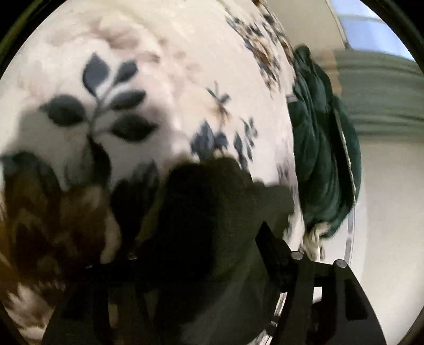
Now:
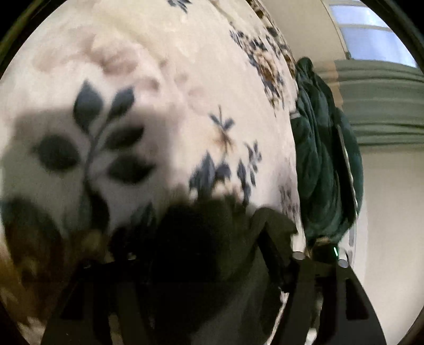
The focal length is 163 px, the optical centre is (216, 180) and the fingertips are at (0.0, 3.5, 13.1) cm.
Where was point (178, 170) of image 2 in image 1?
[178, 133]
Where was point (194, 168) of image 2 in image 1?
[194, 132]
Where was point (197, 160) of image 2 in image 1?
[195, 126]
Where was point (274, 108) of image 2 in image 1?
[270, 90]
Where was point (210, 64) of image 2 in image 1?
[207, 45]
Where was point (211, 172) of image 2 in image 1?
[209, 137]
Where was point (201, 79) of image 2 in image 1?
[198, 57]
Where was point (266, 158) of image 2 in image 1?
[262, 135]
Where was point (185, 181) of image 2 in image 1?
[185, 143]
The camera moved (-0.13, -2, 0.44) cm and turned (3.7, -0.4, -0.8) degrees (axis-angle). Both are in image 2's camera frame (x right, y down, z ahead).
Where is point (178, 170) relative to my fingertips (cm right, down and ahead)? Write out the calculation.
Match in image 1: (178, 133)
Lens distortion: small
Corrected for the turn = (178, 133) rotated by (-3.7, 0.4, 0.8) degrees = (180, 144)
Parallax in y = 144 − 170 = -26 px
Pixels from centre = 144 − 180 = -36 px
Depth = (focal length × move down − pixels from centre × move ahead) ÷ parallax = (163 × (-2) − (-36) × 0.44) ÷ (-26) = (-326 − (-15.84)) ÷ (-26) = -310.16 ÷ (-26) = 11.9 cm
Right of the camera = (x − centre x) × depth ÷ focal length = (178 − 216) × 11.9 ÷ 163 = -2.8 cm
Down from the camera = (y − centre y) × depth ÷ focal length = (170 − 180) × 11.9 ÷ 163 = -0.7 cm
From the fingertips = (right, down, depth) − fingertips = (-2.8, -0.7, 11.9) − (0.0, 3.5, 13.1) = (-2.8, -4.2, -1.2) cm
Would the fingertips close on that exact spot? no
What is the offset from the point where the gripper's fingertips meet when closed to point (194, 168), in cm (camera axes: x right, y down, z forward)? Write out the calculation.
Match in image 1: (194, 132)
Lens distortion: small
Corrected for the turn = (194, 132) rotated by (-3.7, 0.4, 0.8) degrees = (196, 143)
Parallax in y = 143 − 168 = -25 px
Pixels from centre = 143 − 180 = -37 px
Depth = (focal length × move down − pixels from centre × move ahead) ÷ parallax = (163 × (-2) − (-37) × 0.44) ÷ (-25) = (-326 − (-16.28)) ÷ (-25) = -309.72 ÷ (-25) = 12.4 cm
Right of the camera = (x − centre x) × depth ÷ focal length = (194 − 216) × 12.4 ÷ 163 = -1.7 cm
Down from the camera = (y − centre y) × depth ÷ focal length = (168 − 180) × 12.4 ÷ 163 = -0.9 cm
From the fingertips = (right, down, depth) − fingertips = (-1.7, -0.9, 12.4) − (0.0, 3.5, 13.1) = (-1.7, -4.4, -0.7) cm
Would the fingertips close on that exact spot? no
